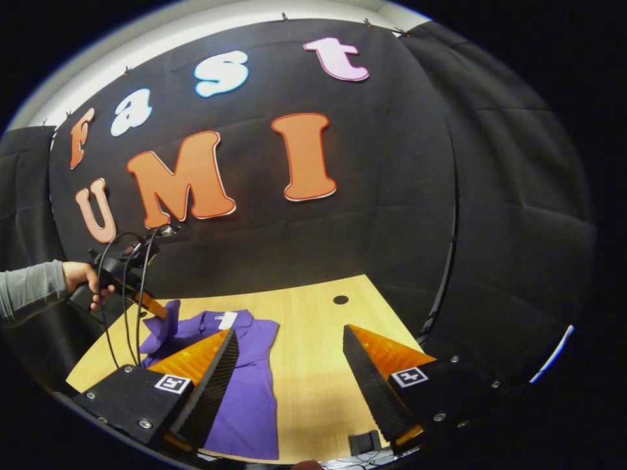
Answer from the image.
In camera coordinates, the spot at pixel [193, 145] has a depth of 502 mm.
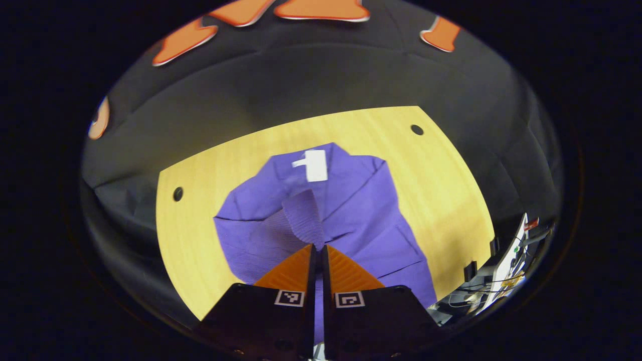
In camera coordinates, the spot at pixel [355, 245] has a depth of 308 mm.
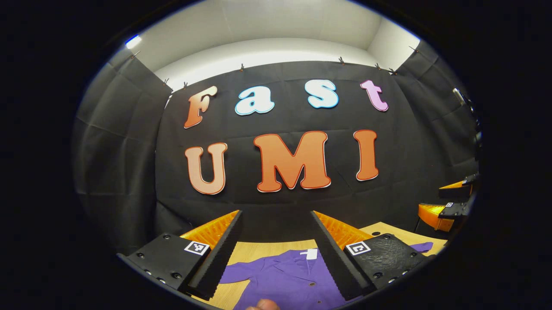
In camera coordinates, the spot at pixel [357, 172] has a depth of 667 mm.
